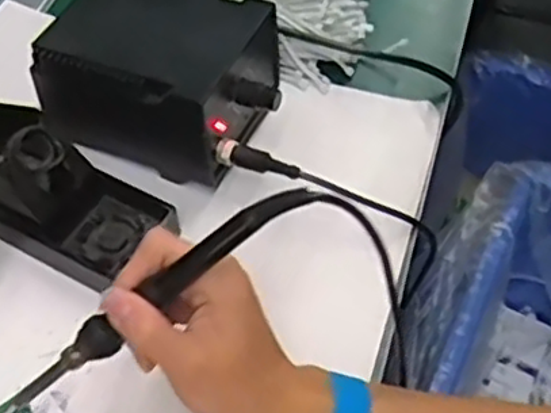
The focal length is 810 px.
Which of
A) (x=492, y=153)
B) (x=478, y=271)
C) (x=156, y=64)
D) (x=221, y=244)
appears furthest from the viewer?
(x=492, y=153)

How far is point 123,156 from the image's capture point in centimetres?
58.1

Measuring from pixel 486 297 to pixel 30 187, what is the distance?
0.410m

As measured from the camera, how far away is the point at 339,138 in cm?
63.1

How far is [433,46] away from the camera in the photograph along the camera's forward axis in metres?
0.667

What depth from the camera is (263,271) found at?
22.99 inches

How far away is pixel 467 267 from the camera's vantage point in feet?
2.508

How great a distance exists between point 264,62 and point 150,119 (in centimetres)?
9.8

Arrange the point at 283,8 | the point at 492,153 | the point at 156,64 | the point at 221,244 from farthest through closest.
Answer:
the point at 492,153 > the point at 283,8 > the point at 156,64 > the point at 221,244

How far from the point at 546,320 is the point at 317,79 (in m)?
0.457

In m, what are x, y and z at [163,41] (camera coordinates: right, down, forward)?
(-0.072, -0.106, 0.521)

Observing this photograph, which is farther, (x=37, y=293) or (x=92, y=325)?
(x=37, y=293)

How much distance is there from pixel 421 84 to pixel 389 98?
0.098 feet

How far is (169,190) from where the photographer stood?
0.582m

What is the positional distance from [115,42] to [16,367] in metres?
0.217

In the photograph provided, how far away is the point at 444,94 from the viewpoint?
0.647 meters

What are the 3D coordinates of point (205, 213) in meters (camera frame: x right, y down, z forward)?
(-0.050, 0.005, 0.579)

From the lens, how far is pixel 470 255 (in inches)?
30.11

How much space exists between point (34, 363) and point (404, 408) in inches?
8.93

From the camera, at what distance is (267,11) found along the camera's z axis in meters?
0.573

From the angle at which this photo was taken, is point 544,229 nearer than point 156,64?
No

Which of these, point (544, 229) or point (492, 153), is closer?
point (544, 229)

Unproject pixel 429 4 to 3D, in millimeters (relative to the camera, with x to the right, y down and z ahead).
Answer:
(133, -174, 711)
